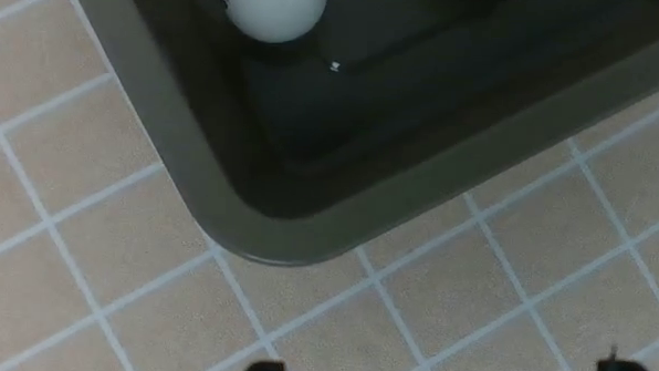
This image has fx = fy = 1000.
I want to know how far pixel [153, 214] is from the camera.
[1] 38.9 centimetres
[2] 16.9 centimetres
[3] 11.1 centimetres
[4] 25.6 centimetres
1
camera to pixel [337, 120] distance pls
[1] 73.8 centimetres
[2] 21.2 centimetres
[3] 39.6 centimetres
3
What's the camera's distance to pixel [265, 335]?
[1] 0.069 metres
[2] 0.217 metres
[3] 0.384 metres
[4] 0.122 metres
3
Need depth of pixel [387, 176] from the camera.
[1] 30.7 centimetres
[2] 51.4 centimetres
1
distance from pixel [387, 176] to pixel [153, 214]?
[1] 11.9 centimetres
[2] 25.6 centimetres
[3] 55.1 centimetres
1
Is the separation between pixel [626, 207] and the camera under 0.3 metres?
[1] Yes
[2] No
2
